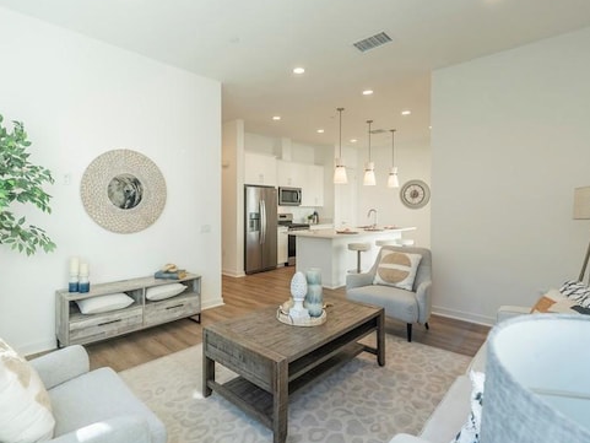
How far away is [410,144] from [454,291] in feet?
17.2

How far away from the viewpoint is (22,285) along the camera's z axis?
270 centimetres

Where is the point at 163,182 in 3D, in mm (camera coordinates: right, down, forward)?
(-1470, -438, 3647)

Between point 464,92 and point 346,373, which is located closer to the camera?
point 346,373

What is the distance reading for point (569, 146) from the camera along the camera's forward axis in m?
3.44

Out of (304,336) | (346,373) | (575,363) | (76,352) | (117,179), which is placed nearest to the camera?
(575,363)

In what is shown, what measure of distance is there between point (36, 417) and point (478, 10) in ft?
12.6

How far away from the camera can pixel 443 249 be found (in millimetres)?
4167

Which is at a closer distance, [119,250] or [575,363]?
[575,363]

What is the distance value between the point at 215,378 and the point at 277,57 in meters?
3.12

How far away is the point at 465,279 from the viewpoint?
403cm

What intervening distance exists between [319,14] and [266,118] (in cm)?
323

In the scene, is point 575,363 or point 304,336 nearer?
point 575,363

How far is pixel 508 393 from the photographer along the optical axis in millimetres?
314

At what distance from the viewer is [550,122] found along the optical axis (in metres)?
3.50

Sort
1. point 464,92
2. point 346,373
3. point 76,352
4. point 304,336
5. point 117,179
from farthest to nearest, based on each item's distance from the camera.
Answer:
point 464,92 > point 117,179 > point 346,373 > point 304,336 > point 76,352

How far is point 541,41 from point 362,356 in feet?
11.3

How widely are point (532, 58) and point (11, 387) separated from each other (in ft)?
15.2

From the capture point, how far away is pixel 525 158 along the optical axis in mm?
3645

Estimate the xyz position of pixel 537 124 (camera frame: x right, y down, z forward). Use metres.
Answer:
(2.37, -0.96, 3.56)

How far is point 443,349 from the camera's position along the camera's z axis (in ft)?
10.5

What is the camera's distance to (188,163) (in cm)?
392

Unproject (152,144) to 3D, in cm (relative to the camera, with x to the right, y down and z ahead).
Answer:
(-156, -84, 355)
